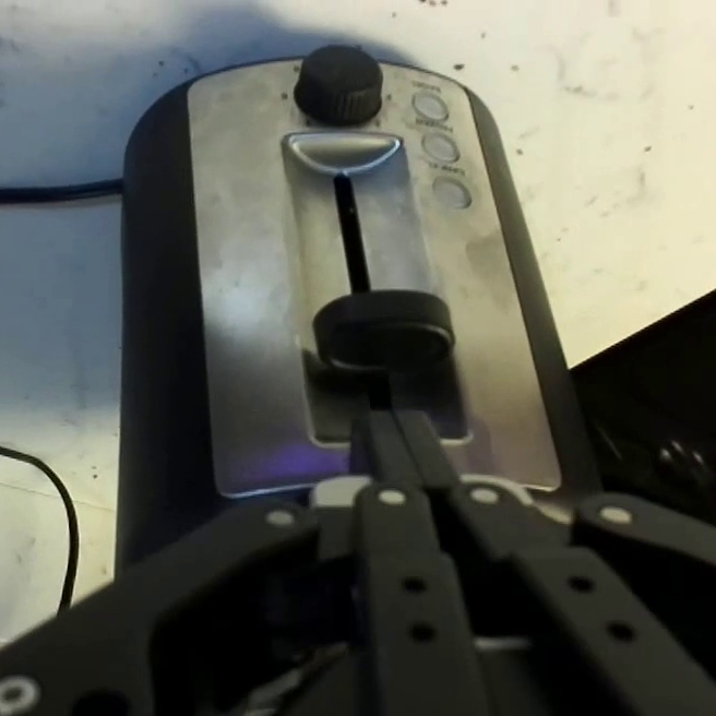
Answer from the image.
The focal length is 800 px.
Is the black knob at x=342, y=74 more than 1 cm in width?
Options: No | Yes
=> Yes
